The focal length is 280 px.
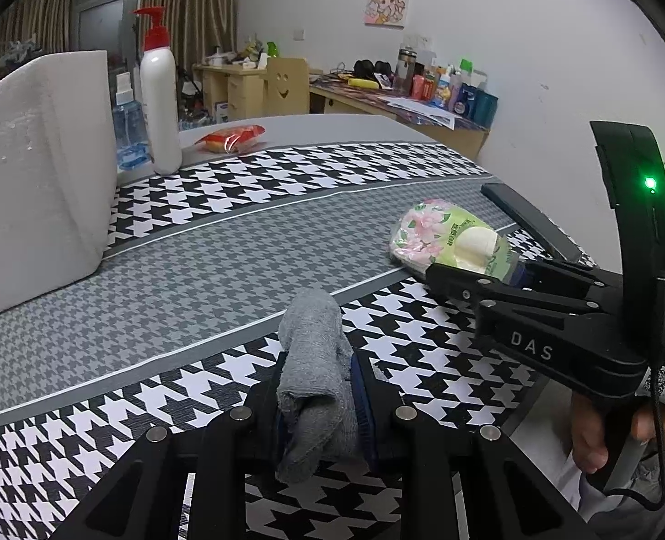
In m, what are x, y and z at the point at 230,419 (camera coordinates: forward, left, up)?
(0.064, 0.027, -0.040)

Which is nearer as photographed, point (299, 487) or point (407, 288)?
point (299, 487)

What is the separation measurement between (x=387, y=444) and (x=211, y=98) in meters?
2.768

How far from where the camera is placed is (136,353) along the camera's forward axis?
12.2 cm

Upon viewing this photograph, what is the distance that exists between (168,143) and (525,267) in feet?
1.115

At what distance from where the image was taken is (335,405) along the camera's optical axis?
0.264 feet

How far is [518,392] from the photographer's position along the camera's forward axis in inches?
5.35

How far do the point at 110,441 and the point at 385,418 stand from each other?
0.129m

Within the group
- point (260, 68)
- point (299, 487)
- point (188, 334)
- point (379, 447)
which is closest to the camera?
point (379, 447)

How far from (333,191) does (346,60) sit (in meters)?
1.654

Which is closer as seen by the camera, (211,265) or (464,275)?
(464,275)

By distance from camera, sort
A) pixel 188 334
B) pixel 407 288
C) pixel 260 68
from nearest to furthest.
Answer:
pixel 188 334 → pixel 407 288 → pixel 260 68

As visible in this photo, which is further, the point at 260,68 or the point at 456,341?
the point at 260,68

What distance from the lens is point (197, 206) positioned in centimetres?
22.3

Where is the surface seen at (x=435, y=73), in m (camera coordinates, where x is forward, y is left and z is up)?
(0.924, -0.443, 0.841)

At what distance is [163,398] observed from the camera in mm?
109

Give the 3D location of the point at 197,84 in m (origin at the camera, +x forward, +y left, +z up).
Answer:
(2.216, 1.369, 1.959)

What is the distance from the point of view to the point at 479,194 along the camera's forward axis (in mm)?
334

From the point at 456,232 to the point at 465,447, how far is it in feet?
0.469

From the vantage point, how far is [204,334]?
0.457 feet

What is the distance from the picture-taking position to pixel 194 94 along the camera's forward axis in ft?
7.293

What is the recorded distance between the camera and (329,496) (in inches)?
3.58

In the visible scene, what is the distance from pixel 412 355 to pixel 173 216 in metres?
0.212
